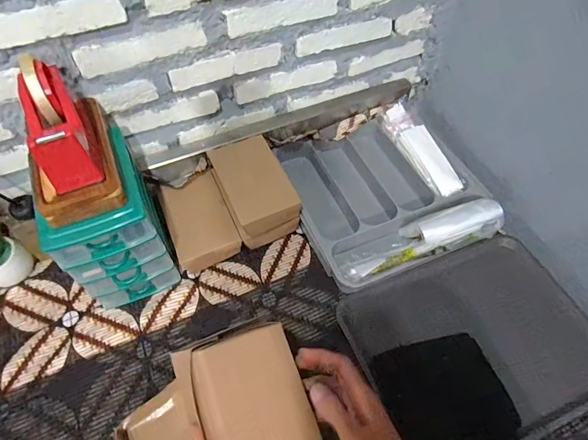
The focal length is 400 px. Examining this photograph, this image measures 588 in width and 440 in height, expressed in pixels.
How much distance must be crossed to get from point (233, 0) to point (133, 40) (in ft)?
0.513

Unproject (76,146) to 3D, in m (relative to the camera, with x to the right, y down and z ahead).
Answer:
(-0.261, -0.088, 0.475)

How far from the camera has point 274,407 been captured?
363 mm

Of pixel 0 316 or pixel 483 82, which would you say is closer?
pixel 0 316

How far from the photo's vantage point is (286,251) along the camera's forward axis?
72.2 cm

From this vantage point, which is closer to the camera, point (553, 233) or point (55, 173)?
point (55, 173)

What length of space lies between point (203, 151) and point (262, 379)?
498 mm

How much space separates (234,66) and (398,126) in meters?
0.337

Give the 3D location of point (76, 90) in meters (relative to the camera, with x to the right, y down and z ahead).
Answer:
(-0.322, -0.193, 0.587)

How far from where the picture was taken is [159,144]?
73.5 cm

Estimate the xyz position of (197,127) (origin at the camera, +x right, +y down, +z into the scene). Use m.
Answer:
(-0.180, -0.171, 0.733)

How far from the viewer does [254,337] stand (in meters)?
0.381

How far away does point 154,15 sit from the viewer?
1.820ft

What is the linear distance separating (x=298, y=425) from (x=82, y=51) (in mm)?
552

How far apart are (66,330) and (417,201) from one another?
659 millimetres

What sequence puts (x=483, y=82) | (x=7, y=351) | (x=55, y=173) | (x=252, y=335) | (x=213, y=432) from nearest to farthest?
1. (x=213, y=432)
2. (x=252, y=335)
3. (x=55, y=173)
4. (x=7, y=351)
5. (x=483, y=82)

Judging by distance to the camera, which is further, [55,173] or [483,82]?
[483,82]

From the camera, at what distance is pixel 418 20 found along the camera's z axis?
750 millimetres

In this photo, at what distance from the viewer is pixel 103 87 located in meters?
0.600

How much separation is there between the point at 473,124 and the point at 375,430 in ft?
2.306

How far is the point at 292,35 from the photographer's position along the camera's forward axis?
2.192 feet

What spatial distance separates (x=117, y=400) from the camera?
58.0 centimetres

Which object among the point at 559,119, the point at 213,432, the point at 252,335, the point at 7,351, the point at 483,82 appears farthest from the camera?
the point at 483,82
